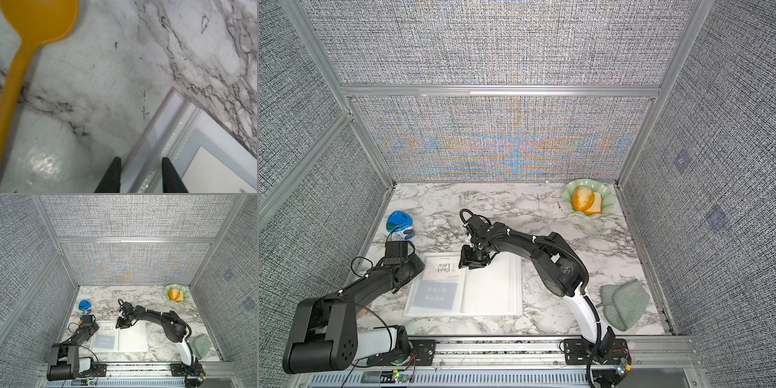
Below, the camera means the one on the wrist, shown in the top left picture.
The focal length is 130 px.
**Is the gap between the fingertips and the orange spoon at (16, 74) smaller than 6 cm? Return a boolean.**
false

